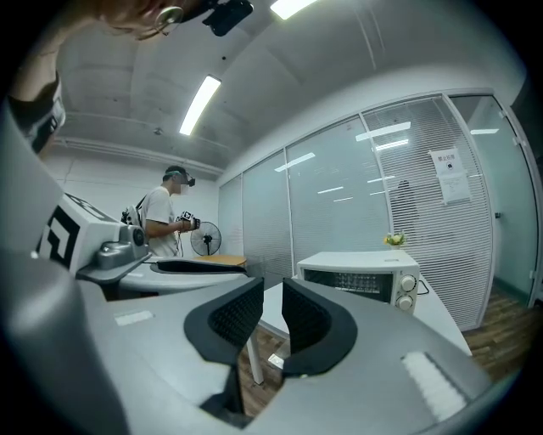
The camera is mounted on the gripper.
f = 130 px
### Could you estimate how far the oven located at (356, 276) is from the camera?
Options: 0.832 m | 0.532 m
0.532 m

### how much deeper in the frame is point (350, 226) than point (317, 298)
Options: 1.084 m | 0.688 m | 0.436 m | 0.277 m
1.084 m

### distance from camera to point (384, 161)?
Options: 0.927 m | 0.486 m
0.927 m

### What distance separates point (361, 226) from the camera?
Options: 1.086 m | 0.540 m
1.086 m

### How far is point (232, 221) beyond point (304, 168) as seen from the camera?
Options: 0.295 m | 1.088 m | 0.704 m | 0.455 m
1.088 m

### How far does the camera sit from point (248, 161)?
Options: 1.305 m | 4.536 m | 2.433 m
2.433 m

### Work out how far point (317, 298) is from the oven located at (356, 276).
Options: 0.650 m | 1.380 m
0.650 m

